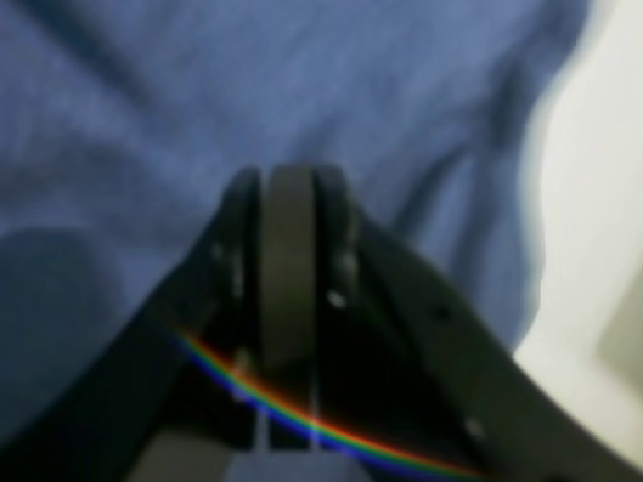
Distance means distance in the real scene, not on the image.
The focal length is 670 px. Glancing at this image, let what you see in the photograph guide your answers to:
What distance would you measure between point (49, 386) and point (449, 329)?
12.5cm

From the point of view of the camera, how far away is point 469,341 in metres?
0.07

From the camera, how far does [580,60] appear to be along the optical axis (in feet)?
1.06

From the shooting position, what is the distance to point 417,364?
0.236ft

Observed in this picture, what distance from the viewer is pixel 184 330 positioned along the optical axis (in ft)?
0.25

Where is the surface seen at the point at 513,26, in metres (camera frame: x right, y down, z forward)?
(0.081, -0.090, 0.279)

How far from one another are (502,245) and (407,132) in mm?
73

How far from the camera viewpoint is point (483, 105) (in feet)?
0.88

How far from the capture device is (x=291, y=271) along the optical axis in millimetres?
91

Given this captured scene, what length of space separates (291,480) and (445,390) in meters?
0.17

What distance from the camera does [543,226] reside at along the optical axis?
0.999 feet

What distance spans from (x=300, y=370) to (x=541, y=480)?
0.04 meters

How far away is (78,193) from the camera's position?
0.17m

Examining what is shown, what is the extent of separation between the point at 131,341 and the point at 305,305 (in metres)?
0.03

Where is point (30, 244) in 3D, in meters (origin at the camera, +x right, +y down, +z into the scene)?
(-0.070, 0.001, 0.162)

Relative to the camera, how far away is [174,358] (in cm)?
7.2

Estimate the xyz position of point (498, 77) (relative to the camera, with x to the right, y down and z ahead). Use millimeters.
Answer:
(74, -68, 274)
